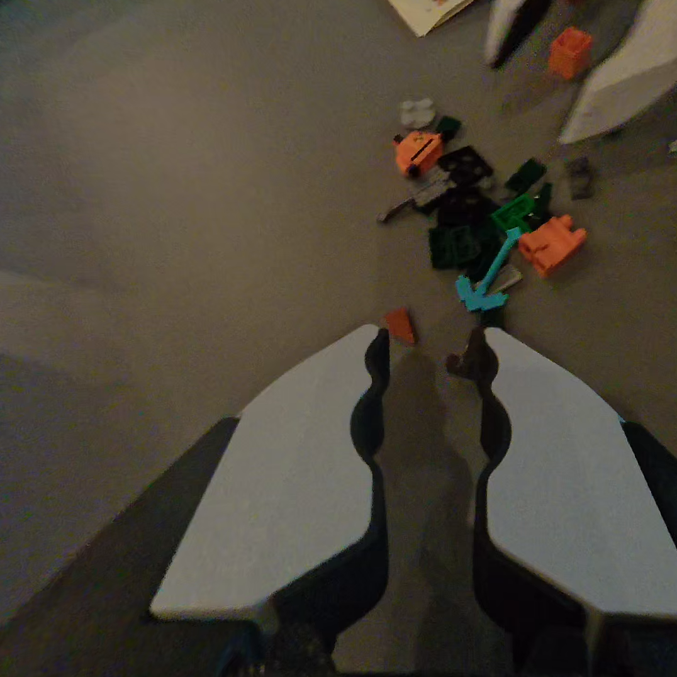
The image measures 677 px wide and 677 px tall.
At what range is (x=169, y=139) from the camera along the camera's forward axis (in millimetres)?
255

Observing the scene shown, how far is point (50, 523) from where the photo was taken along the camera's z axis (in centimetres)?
19.3

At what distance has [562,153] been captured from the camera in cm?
19.4

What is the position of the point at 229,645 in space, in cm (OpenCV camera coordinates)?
(-1.2, 3.6, 6.0)

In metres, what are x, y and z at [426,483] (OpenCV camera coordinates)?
(0.031, 0.048, 0.159)

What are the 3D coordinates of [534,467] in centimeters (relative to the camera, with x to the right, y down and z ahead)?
(3.3, 2.2, 7.7)

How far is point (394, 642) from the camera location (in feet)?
0.47

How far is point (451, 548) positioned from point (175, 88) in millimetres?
241

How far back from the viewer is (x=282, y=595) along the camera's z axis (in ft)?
0.21

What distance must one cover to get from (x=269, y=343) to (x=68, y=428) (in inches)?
3.10

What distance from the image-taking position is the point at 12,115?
0.29 m

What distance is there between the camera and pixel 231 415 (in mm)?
190

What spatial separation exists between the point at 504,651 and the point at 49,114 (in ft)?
0.99

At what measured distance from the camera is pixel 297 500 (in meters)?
0.08

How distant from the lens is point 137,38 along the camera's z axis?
0.949 feet

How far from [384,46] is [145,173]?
0.12 meters
